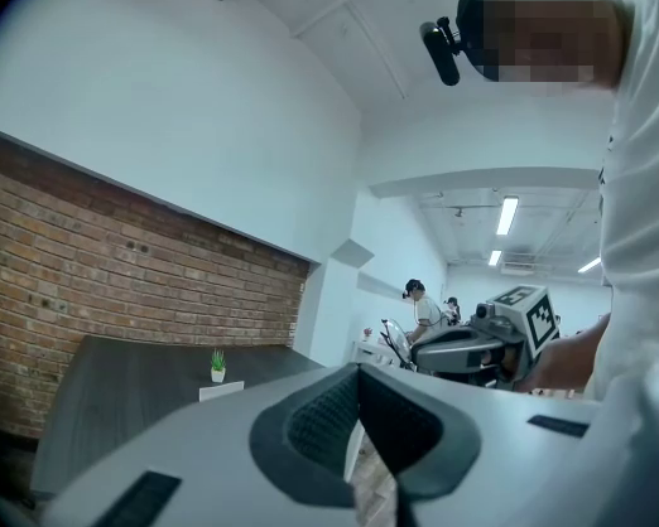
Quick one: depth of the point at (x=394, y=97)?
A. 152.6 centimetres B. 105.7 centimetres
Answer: A
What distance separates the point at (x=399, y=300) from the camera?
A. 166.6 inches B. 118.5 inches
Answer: B
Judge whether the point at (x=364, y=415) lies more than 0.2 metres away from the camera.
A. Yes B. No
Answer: B
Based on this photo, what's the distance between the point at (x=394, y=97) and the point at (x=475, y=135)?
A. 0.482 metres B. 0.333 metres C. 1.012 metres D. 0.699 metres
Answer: C
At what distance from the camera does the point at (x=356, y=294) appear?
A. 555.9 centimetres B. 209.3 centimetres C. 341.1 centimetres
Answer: B
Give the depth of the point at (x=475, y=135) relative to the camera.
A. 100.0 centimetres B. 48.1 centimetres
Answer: A
